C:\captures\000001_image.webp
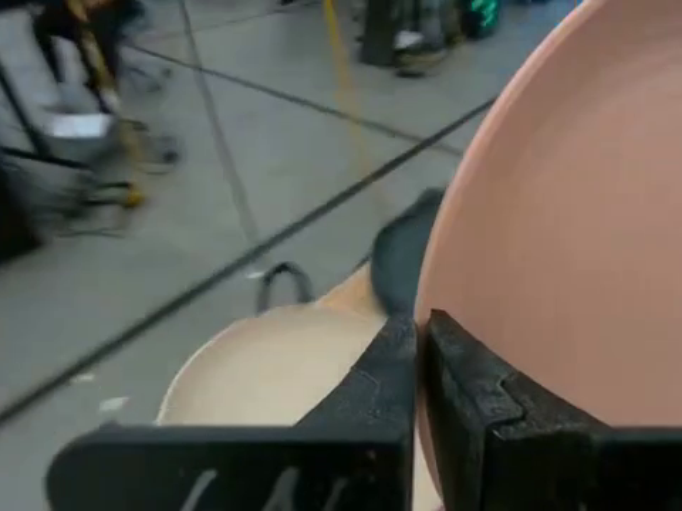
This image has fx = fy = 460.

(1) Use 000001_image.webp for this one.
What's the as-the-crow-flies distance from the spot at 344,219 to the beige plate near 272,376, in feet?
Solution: From the spot at 344,219 to the beige plate near 272,376 it is 6.3 feet.
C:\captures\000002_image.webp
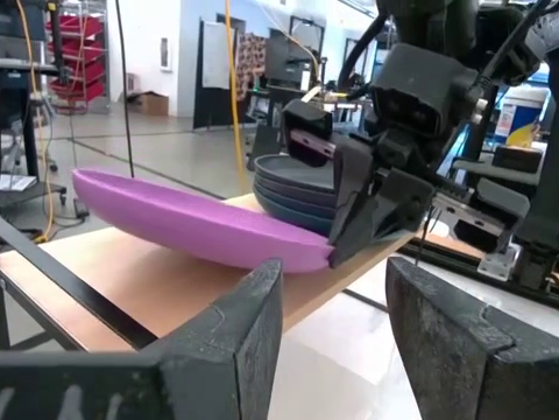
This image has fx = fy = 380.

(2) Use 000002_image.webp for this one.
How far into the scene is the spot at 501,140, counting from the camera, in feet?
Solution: The image puts the spot at 501,140 at a depth of 3.6 feet.
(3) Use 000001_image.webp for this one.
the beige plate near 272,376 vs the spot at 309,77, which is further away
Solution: Comparing the spot at 309,77 and the beige plate near 272,376, the more distant object is the spot at 309,77.
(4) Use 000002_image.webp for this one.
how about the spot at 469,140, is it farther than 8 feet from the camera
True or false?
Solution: False
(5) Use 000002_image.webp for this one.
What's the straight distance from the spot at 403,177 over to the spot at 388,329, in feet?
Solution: The direct distance between the spot at 403,177 and the spot at 388,329 works out to 1.0 feet.
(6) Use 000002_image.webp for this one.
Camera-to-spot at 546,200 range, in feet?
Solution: Looking through the camera, the spot at 546,200 is about 1.8 feet away.
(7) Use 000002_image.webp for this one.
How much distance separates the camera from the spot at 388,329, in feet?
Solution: The camera sees the spot at 388,329 at a depth of 1.6 feet.
